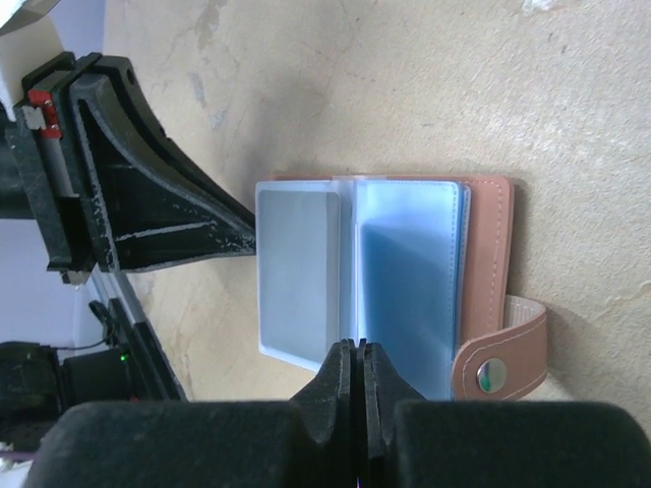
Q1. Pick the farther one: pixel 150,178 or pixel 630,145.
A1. Pixel 150,178, I'd say.

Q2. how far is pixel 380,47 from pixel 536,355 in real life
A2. Best guess: 141 millimetres.

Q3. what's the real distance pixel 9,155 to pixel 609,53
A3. Approximately 240 millimetres.

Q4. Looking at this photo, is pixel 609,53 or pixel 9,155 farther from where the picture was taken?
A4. Pixel 9,155 lies farther out.

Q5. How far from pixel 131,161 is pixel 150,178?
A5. Around 17 millimetres, point to point.

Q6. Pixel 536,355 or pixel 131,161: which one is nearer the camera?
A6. That's pixel 536,355.

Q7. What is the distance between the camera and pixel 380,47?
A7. The camera is 192 millimetres from pixel 380,47.

